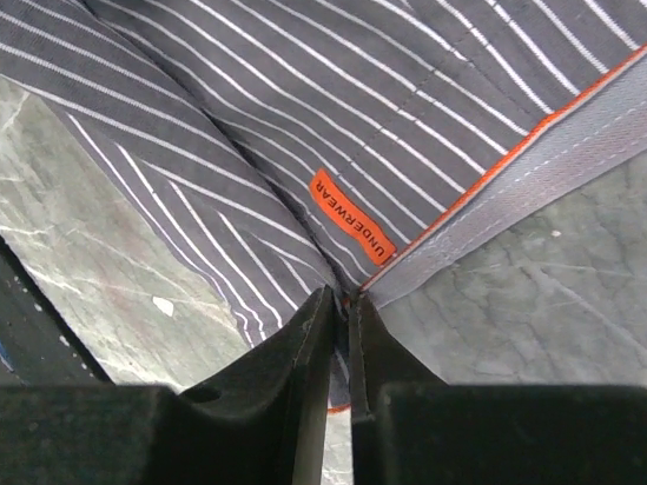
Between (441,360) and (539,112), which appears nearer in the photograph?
(539,112)

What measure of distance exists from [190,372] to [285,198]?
4.36 inches

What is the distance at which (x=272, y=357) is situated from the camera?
0.308ft

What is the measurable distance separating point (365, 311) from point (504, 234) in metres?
0.040

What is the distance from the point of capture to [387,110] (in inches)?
4.70

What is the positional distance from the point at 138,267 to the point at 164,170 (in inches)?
2.26

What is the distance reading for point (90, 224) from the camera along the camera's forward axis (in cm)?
19.9

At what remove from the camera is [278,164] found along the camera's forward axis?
0.472ft

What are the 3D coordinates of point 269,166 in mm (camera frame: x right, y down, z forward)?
(-15, -22, 146)

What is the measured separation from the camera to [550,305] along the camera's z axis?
130mm

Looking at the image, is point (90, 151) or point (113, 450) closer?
point (113, 450)

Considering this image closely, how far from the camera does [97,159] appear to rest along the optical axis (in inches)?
6.78

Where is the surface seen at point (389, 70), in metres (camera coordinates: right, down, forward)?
(0.015, -0.039, 0.114)

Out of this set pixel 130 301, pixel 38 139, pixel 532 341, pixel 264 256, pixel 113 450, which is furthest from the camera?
pixel 130 301

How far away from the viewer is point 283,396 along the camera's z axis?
7.3 cm

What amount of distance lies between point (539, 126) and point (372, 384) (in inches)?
2.60

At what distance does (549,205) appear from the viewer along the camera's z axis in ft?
0.381

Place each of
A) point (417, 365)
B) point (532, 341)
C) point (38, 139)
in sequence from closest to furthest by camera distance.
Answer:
point (417, 365) < point (532, 341) < point (38, 139)

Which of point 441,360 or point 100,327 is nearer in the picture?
point 441,360

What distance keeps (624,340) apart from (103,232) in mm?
178

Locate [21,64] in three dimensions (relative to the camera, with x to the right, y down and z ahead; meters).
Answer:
(-0.090, -0.054, 0.158)

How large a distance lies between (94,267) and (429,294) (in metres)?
0.140

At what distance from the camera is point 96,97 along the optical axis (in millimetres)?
153
